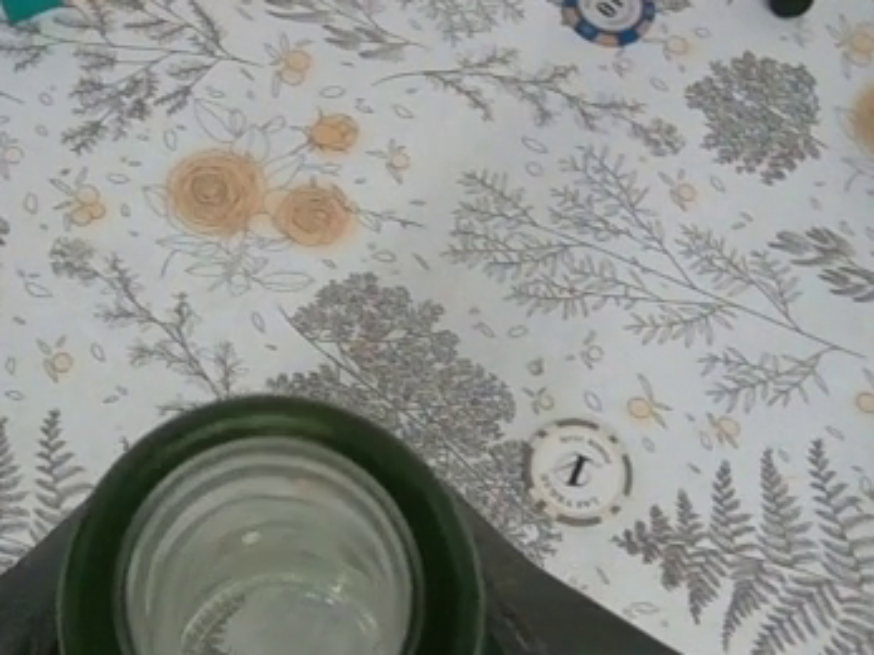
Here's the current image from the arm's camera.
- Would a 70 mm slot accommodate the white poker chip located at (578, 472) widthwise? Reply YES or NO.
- YES.
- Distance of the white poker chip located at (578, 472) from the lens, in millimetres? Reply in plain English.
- I'd say 402 mm.
